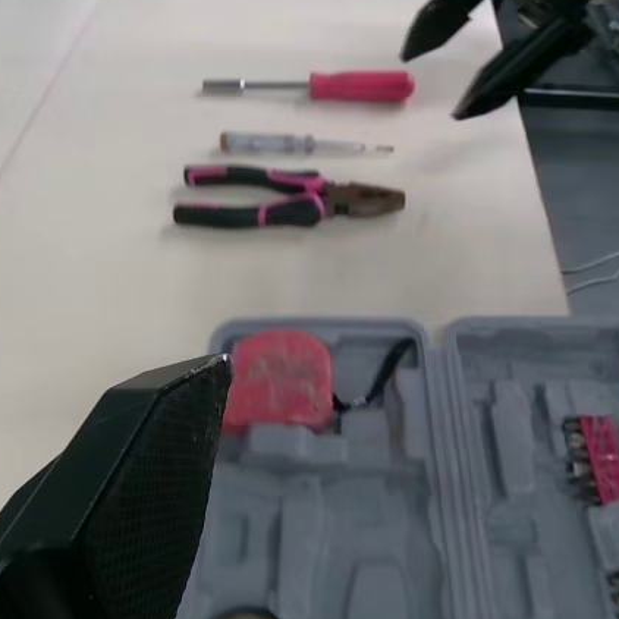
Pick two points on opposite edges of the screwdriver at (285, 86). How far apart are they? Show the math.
Real size: about 17.9 cm
Edges: (203, 86), (414, 86)
Size in the image = 414 - 203 = 211 px
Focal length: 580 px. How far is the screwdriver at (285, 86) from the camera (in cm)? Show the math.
Depth = focal length * real size / size in the image = 580 * 17.9 / 211 = 49.2 cm
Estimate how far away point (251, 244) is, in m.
0.386
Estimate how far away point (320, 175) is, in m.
0.408
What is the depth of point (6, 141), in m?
0.443
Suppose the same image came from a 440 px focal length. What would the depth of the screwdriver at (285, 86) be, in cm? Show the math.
Depth = focal length * real size / size in the image = 440 * 17.9 / 211 = 37.3 cm
